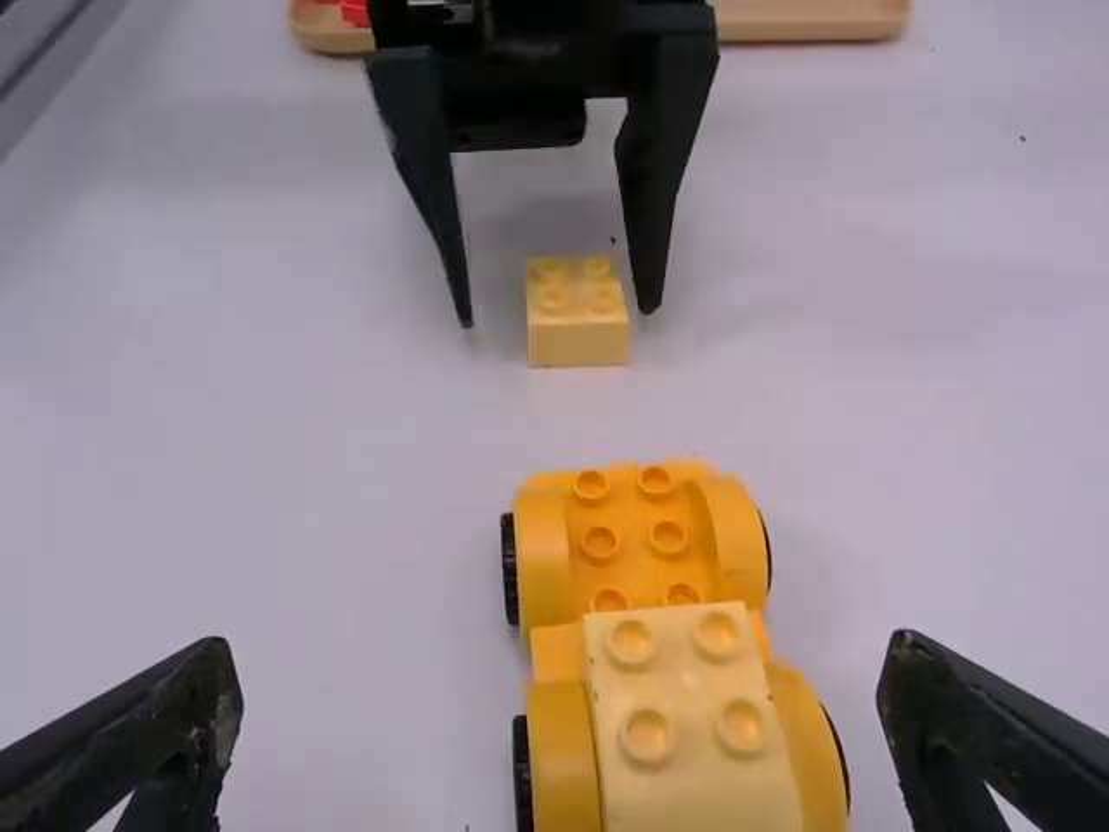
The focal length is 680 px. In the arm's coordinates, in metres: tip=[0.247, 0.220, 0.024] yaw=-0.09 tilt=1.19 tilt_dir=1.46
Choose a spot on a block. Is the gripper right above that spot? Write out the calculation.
Block: at (576, 295)
Where the gripper would land: (556, 742)
Error right in the image: about 0.007 m
Error up in the image: about 0.139 m
Image right, in the arm's axes = (cos(yaw), sin(yaw)) = (cos(-0.09), sin(-0.09)) = (0.996, -0.090)
Image up, in the arm's axes = (-sin(yaw), cos(yaw)) = (0.090, 0.996)
Move = error right * image right + error up * image up = 0.007 * (0.996, -0.090) + 0.139 * (0.090, 0.996) = (0.019, 0.138) m
Target = tip + move = (0.247, 0.220) + (0.019, 0.138) = (0.266, 0.358) m
Length of the move = sqrt(0.019^2 + 0.138^2) = 0.139 m
Lined up (within 0.02 m)? 0.139 >= 0.02, so no
